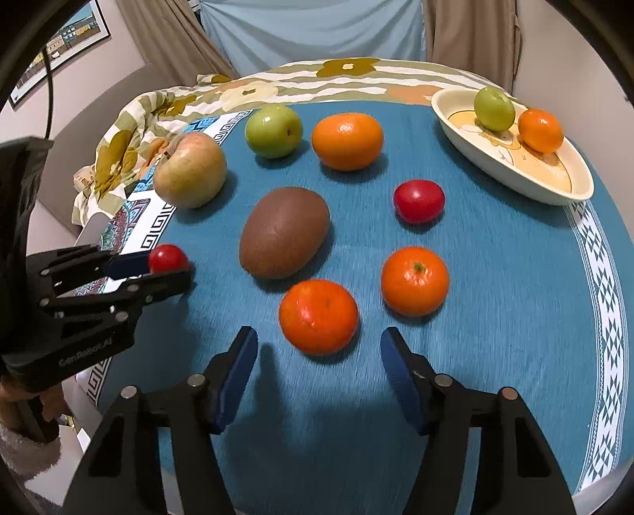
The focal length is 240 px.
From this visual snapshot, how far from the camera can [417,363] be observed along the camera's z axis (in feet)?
0.259

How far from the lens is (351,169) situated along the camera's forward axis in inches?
6.91

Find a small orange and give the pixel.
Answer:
(540, 130)

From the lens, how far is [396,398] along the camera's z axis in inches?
4.20

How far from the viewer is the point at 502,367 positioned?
10.0cm

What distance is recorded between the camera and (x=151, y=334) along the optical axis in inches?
5.87

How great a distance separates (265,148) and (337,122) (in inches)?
2.76

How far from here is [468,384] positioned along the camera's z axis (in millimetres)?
101

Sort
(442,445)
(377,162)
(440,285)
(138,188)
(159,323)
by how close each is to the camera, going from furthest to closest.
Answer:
(138,188)
(377,162)
(159,323)
(440,285)
(442,445)

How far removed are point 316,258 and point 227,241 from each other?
73 millimetres

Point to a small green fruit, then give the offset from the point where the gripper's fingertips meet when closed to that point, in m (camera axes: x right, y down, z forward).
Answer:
(494, 107), offset (0.183, -0.205, 0.029)

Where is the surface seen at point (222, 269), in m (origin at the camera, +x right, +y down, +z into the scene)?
(-0.069, 0.000, 0.165)

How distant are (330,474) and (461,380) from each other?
8.5 centimetres

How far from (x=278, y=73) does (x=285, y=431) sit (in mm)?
1288

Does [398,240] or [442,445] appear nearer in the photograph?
[442,445]

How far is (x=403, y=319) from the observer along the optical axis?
126 millimetres

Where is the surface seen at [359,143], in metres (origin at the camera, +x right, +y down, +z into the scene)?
(0.030, -0.091, 0.156)

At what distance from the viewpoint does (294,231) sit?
5.10 inches

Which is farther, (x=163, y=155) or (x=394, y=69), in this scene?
(x=394, y=69)
